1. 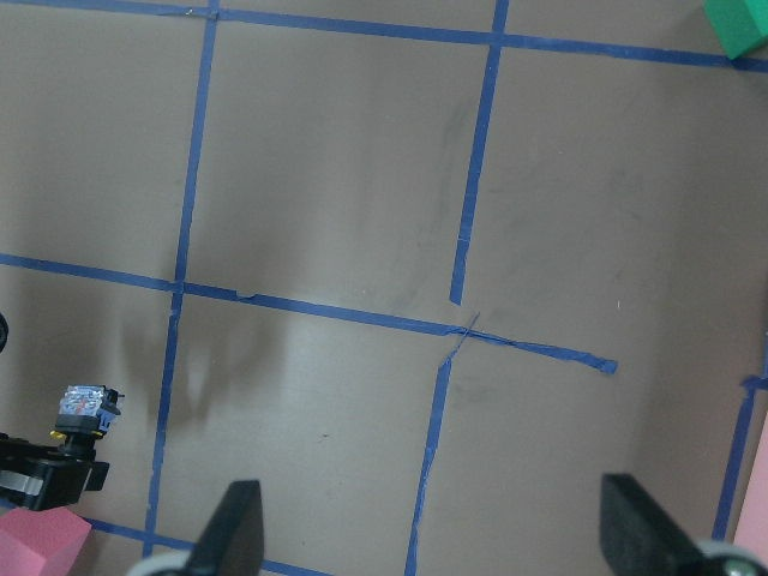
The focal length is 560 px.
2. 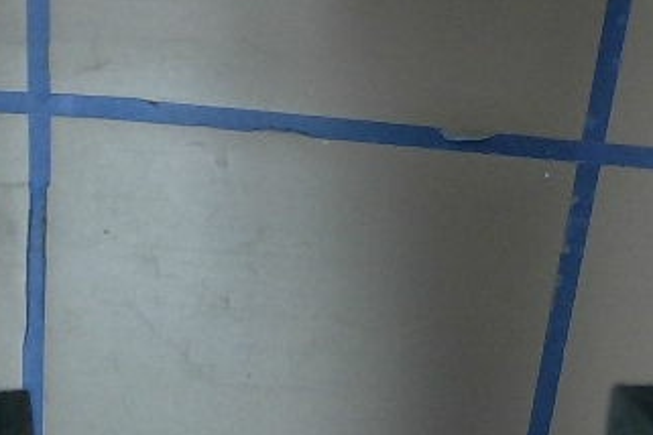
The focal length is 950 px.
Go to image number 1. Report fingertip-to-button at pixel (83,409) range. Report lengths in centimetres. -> 31.1 centimeters from the fingertips.
